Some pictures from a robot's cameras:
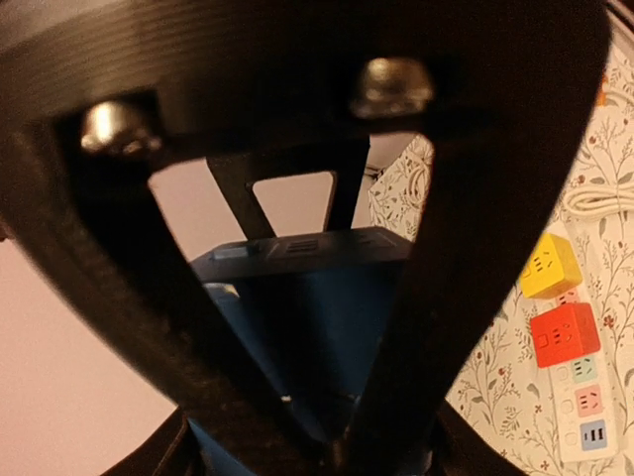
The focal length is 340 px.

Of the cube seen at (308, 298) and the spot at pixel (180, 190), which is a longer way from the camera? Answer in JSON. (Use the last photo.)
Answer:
{"value": "spot at pixel (180, 190)"}
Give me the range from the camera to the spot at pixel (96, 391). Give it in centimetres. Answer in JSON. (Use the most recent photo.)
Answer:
{"value_cm": 48.6}
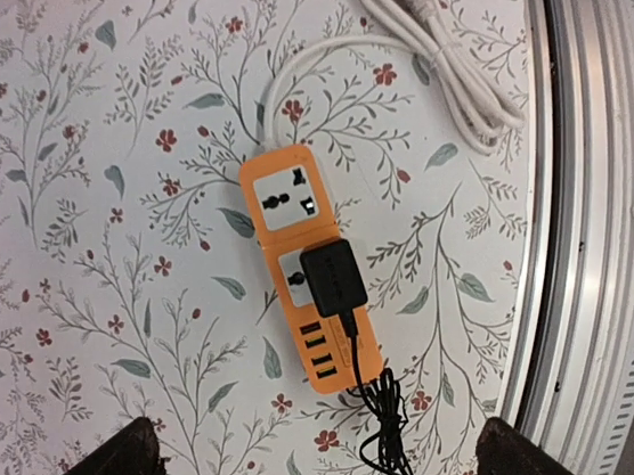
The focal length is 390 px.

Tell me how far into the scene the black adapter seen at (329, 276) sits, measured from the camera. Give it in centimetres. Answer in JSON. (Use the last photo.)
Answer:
{"value_cm": 21.1}
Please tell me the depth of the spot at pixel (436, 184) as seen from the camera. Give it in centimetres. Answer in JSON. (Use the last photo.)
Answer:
{"value_cm": 26.8}
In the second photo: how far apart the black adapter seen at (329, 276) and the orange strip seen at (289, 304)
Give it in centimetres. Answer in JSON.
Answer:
{"value_cm": 4.1}
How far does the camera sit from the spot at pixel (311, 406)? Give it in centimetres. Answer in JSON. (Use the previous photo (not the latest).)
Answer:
{"value_cm": 7.0}
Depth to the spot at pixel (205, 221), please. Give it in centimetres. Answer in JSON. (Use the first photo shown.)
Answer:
{"value_cm": 72.6}
